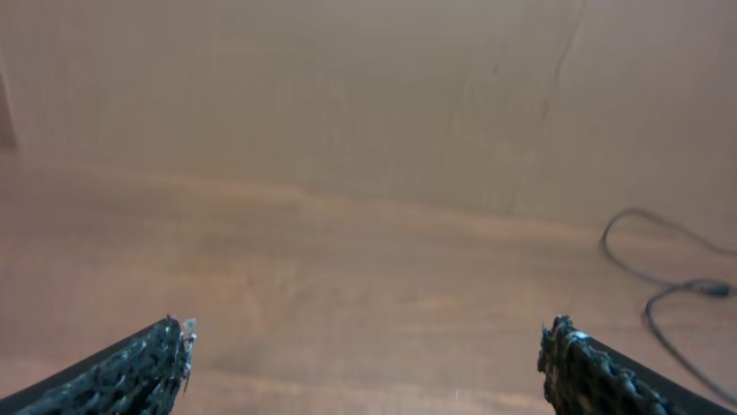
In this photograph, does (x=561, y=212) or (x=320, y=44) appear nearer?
(x=320, y=44)

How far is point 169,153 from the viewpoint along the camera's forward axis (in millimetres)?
601

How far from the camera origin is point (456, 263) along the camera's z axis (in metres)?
0.494

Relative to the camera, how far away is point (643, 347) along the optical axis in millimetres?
400

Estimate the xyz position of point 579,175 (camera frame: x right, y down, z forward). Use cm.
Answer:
(36.4, -5.6, 64.7)

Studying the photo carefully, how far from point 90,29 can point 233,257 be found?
15.85 inches

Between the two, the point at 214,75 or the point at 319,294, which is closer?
the point at 319,294

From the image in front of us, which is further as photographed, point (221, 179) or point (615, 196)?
point (615, 196)

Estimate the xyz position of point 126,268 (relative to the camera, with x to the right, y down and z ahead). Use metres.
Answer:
(-0.250, 0.061, 0.381)

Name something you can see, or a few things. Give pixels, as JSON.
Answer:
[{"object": "cable", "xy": [648, 306]}]

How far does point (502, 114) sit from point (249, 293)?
46.3 centimetres

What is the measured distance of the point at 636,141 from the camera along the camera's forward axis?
0.625m

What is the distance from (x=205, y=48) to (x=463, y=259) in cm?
47.4

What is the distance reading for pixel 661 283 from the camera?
1.757 feet

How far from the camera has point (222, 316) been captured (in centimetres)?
34.4

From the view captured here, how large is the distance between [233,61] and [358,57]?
0.605ft

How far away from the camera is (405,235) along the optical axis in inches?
21.28

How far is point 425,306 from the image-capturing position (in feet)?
1.329
